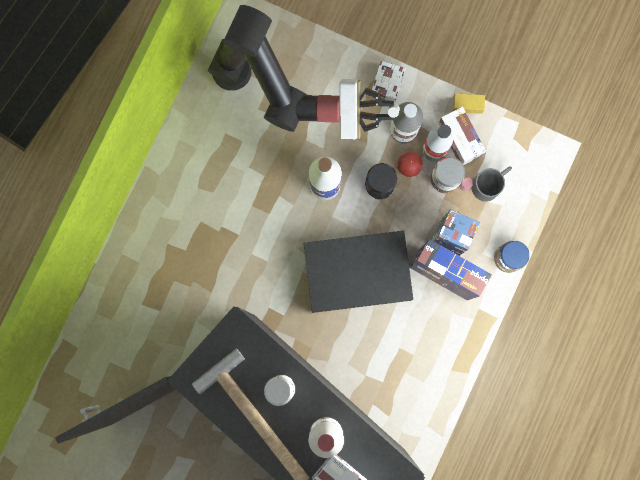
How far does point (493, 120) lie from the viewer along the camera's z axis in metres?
2.643

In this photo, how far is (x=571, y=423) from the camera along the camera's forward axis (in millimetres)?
3290

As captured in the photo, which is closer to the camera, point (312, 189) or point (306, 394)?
point (306, 394)

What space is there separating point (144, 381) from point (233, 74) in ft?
2.563

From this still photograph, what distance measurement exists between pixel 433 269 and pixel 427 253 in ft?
0.128

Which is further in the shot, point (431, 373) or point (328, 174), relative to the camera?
point (431, 373)

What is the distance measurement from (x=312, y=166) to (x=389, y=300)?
38.1cm

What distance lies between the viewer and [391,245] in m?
2.549

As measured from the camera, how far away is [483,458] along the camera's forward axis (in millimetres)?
3281

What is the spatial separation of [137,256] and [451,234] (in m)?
0.785

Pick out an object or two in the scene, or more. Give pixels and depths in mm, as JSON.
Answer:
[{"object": "bottle", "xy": [326, 437], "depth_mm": 1856}, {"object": "hammer", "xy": [248, 410], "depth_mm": 2033}]

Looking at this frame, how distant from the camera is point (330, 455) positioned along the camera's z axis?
1.903 meters

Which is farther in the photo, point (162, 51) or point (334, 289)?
point (334, 289)

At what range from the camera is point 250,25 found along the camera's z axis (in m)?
2.175

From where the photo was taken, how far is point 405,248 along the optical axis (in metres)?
2.548

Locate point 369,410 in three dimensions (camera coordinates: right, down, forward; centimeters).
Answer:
(12.1, 41.7, 257.0)

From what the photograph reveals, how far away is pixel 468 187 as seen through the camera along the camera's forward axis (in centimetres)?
257.3

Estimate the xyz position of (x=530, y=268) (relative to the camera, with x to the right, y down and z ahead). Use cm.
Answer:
(67.0, 9.1, 334.1)
